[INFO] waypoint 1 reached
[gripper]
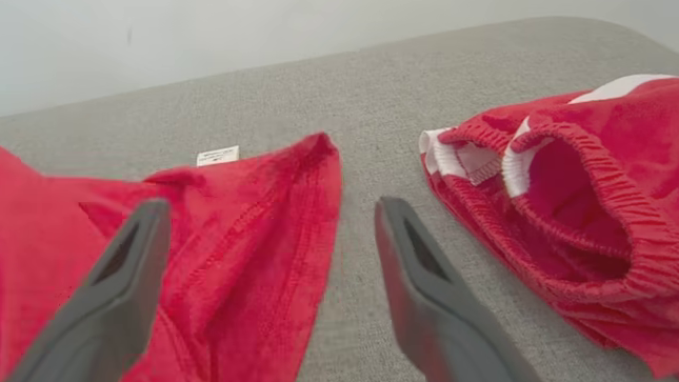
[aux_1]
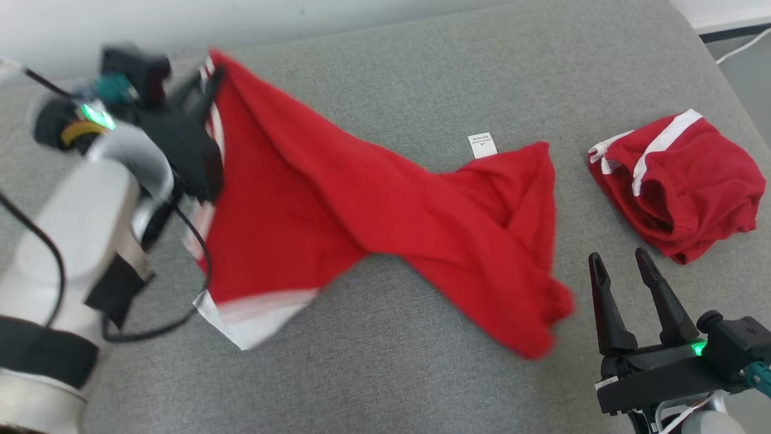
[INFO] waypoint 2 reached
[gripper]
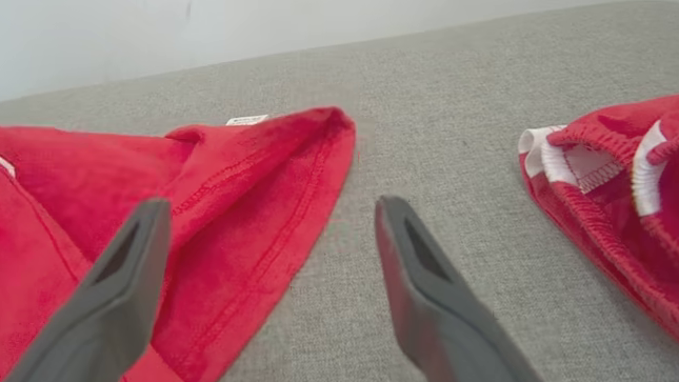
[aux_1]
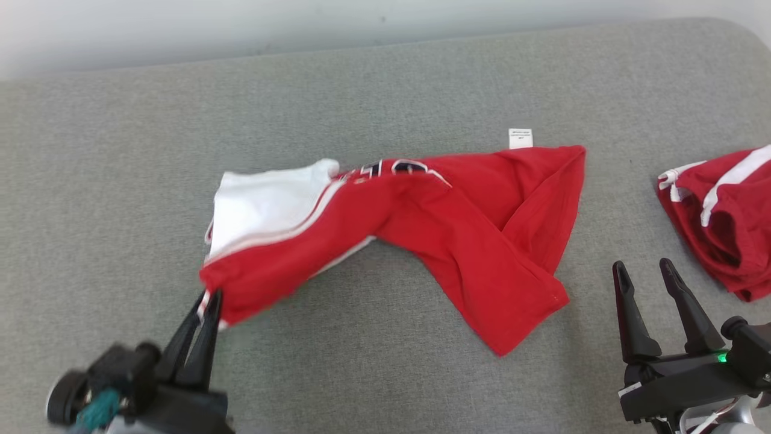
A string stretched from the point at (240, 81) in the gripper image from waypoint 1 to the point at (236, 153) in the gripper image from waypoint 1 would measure four inches.
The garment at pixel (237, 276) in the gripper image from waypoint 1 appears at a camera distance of eight inches.
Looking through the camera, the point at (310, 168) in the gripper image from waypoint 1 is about ten inches away.
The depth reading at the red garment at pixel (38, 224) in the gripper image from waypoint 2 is seven inches.
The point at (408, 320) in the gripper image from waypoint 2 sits three inches from the camera.
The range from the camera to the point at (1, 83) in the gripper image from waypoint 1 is twenty-one inches.
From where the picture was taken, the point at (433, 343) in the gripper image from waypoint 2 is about three inches away.
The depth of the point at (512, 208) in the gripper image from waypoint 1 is nine inches.
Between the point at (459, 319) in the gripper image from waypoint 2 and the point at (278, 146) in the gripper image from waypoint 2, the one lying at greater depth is the point at (278, 146) in the gripper image from waypoint 2.
